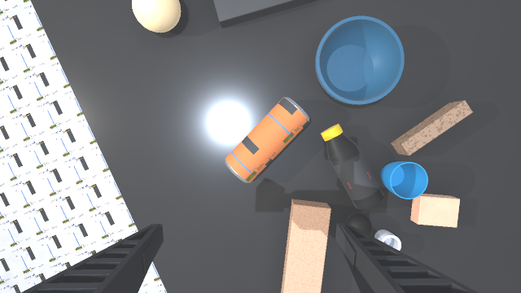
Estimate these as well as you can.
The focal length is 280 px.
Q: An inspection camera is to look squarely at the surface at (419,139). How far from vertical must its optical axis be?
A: Around 0°.
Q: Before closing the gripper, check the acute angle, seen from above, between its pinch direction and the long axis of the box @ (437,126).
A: Around 36°.
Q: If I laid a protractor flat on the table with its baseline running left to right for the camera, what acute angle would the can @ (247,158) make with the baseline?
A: Around 46°.
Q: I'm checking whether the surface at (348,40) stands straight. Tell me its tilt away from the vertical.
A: Around 40°.
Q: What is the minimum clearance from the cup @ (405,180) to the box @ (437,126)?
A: Around 9 millimeters.
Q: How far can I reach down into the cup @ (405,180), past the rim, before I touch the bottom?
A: Around 50 millimeters.
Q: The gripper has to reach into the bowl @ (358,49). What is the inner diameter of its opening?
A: Around 110 millimeters.
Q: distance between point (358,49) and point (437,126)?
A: Around 161 millimeters.
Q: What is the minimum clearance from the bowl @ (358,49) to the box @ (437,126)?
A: Around 74 millimeters.
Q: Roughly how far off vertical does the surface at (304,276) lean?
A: Around 90°.
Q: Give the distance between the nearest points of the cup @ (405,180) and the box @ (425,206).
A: Around 22 millimeters.
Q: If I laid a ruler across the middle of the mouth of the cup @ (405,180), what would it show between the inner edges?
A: Around 49 millimeters.
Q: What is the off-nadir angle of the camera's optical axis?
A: Around 3°.
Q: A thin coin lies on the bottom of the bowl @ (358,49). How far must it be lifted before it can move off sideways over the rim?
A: Around 46 millimeters.
